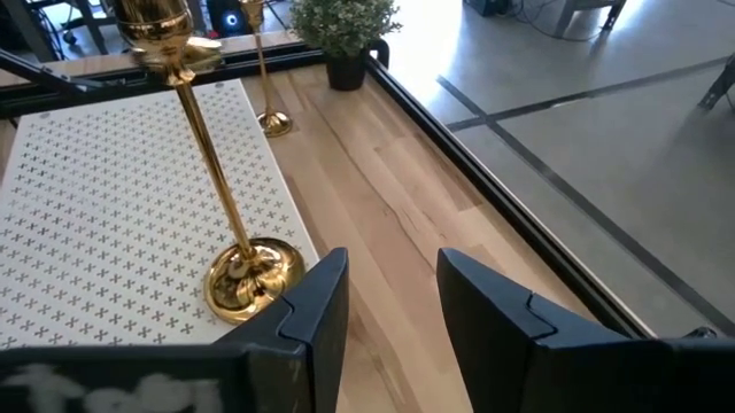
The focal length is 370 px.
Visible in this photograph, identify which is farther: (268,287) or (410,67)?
(410,67)

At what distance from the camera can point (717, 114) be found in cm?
219.9

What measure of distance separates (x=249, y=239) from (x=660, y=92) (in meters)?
2.94

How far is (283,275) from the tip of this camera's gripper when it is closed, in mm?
149

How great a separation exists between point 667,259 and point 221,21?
248.1 cm

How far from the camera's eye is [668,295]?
1.36 metres

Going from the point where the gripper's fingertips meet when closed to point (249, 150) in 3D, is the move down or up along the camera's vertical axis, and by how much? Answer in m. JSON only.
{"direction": "up", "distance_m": 0.070}

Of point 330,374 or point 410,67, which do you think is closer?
point 330,374

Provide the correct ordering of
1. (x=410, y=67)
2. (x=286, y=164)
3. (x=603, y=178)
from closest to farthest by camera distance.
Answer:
(x=286, y=164) < (x=603, y=178) < (x=410, y=67)

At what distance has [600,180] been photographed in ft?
5.81

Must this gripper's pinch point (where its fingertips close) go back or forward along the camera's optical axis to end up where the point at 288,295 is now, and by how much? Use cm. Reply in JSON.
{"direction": "back", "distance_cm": 3.4}

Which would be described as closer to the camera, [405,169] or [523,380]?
[523,380]

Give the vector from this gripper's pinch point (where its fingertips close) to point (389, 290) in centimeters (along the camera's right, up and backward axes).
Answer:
(1.5, -7.2, -29.8)

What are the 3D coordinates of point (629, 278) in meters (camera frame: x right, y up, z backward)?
(0.996, -0.268, -1.405)

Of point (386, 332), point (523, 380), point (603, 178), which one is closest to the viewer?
point (523, 380)

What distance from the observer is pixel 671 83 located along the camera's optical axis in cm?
242.7

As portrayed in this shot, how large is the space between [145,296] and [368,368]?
0.667 ft

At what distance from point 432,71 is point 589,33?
4.870ft

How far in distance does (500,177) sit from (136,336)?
5.678ft

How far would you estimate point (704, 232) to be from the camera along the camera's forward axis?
1576 millimetres

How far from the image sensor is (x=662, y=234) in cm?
156.1

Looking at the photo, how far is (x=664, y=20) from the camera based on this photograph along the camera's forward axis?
312.3 centimetres

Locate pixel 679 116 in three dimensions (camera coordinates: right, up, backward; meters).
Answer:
(1.829, 0.530, -2.170)

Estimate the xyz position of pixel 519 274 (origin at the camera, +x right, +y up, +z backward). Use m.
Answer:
(0.175, -0.077, -0.428)

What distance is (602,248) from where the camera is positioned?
58.82 inches

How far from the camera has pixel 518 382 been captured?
64mm

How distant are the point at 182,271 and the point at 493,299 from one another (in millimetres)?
238
